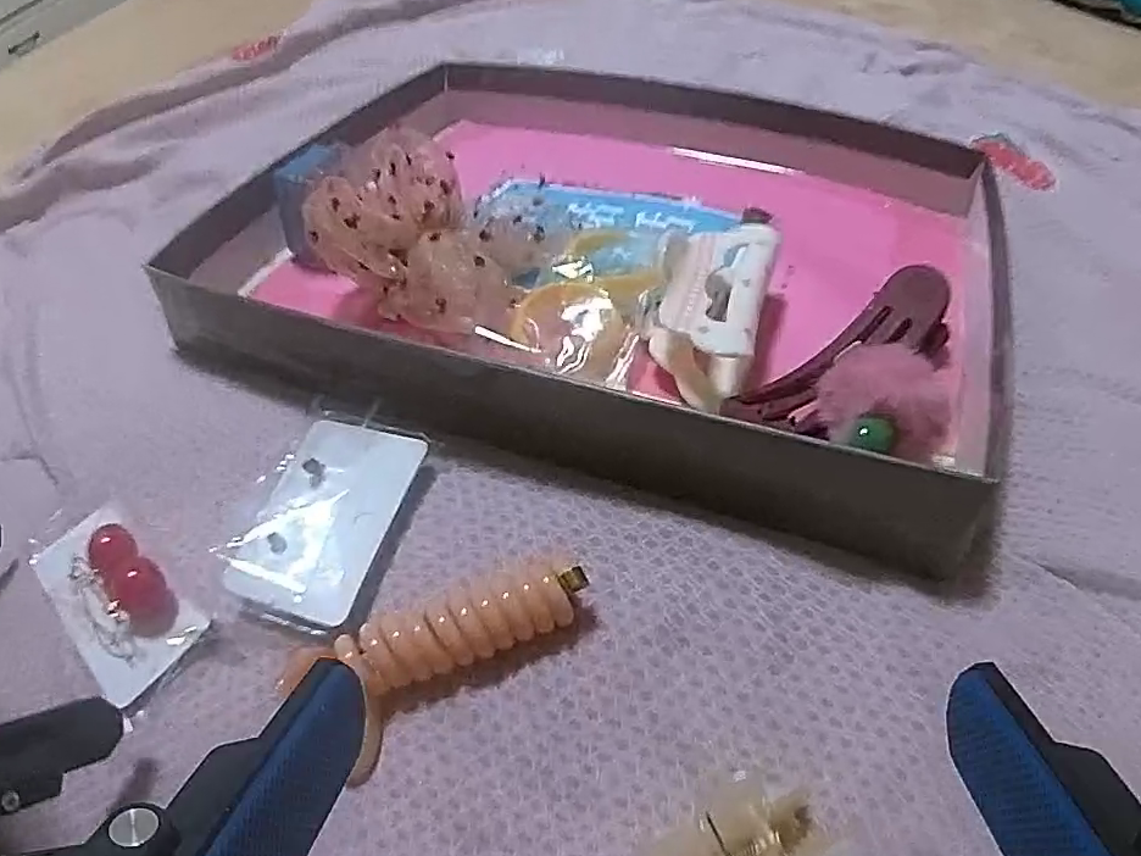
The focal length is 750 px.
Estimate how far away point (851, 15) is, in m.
0.62
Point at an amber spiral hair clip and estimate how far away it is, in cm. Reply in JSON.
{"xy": [523, 602], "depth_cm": 17.8}
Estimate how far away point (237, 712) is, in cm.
16.5
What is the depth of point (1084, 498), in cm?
21.5
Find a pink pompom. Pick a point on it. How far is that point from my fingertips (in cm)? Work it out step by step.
Where the fingertips would meet: at (662, 672), depth ≈ 12.9 cm
Pink pompom: at (875, 377), depth ≈ 19.9 cm
Ahead = object depth - fingertip depth = 19.9 - 12.9 = 7.0 cm
Right of the fingertips ≈ 5.9 cm
Down from the fingertips ≈ -6.1 cm
Straight-line distance = √(ahead² + right² + down²) = √(7.0² + 5.9² + (-6.1)²) = 11.0 cm
